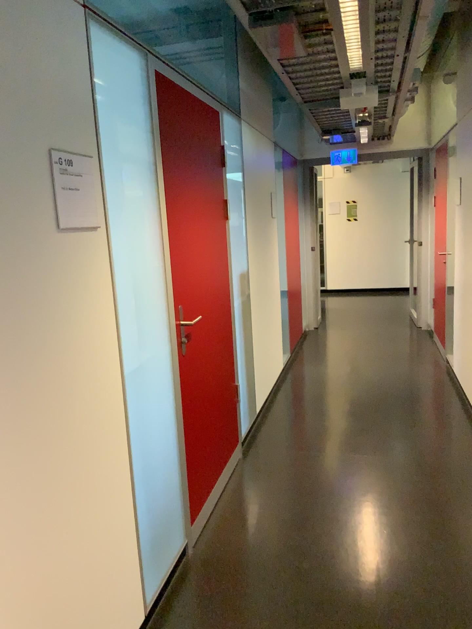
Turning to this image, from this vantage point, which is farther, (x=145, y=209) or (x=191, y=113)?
(x=191, y=113)

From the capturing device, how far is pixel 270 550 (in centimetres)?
239

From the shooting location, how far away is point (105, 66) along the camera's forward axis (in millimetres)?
1725

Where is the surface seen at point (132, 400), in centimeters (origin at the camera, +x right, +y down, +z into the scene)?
(-36, 33, 185)

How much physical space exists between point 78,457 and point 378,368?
3.91 metres

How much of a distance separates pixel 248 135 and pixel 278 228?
138 cm

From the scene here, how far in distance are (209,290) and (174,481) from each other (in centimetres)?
101

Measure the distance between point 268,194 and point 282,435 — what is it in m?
1.99

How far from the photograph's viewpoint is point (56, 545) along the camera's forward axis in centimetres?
139

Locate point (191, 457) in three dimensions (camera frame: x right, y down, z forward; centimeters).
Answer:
(-20, 70, 246)

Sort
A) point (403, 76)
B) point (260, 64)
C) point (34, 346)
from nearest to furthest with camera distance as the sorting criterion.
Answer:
1. point (34, 346)
2. point (403, 76)
3. point (260, 64)

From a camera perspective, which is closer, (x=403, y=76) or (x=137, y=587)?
(x=137, y=587)

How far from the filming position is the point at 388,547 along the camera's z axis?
2371mm

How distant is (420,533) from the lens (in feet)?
8.11

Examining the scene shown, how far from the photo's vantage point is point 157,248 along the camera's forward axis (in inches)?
79.2

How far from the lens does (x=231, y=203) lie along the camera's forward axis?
11.0 ft

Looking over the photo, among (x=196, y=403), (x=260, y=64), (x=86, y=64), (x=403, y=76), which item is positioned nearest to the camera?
(x=86, y=64)

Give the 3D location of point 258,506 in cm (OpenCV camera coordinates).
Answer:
(12, 104, 276)

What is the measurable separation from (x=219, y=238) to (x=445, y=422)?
1.99 meters

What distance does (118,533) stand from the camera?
1.73 m

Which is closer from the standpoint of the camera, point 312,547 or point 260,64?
point 312,547

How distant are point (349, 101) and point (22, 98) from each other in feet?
8.79

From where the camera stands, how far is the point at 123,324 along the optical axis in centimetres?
182
